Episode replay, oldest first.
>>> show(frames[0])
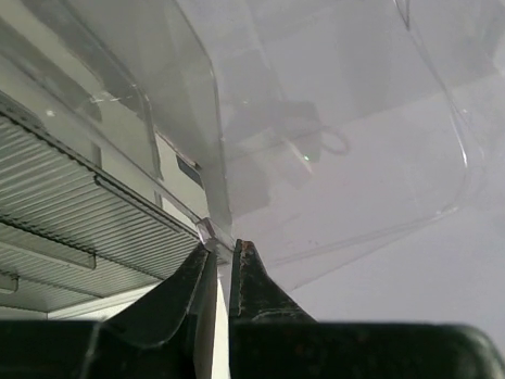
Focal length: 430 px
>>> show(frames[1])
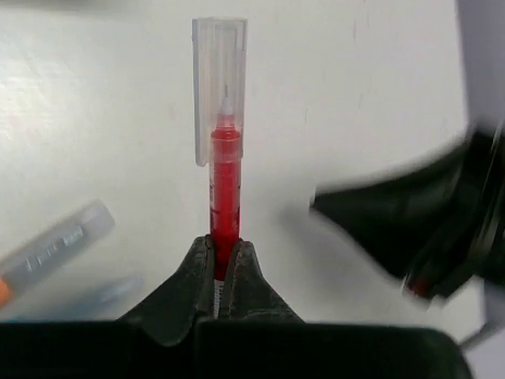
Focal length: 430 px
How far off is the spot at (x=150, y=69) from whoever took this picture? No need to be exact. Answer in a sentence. Measured from the camera, the spot at (x=150, y=69) is 31cm away.
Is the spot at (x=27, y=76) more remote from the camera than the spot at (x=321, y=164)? no
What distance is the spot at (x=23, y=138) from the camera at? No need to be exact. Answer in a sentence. The spot at (x=23, y=138) sits 26cm from the camera.
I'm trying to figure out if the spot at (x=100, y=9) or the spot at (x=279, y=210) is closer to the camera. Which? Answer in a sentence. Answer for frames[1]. The spot at (x=100, y=9) and the spot at (x=279, y=210) differ in depth, and the closer of them is the spot at (x=100, y=9).
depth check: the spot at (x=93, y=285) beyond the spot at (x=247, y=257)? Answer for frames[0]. yes
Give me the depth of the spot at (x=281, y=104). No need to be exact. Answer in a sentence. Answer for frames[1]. In camera coordinates, the spot at (x=281, y=104) has a depth of 38cm.
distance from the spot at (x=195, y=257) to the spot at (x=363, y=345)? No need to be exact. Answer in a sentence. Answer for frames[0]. The Euclidean distance from the spot at (x=195, y=257) to the spot at (x=363, y=345) measures 9cm.
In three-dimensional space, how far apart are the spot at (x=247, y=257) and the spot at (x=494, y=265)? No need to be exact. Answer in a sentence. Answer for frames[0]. Taking depth into account, the spot at (x=247, y=257) and the spot at (x=494, y=265) are 68cm apart.
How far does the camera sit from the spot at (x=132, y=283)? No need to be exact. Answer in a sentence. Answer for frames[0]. The camera sees the spot at (x=132, y=283) at a depth of 29cm.
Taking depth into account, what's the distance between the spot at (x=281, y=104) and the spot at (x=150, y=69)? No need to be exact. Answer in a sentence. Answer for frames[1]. The spot at (x=150, y=69) lies at a distance from the spot at (x=281, y=104) of about 12cm.
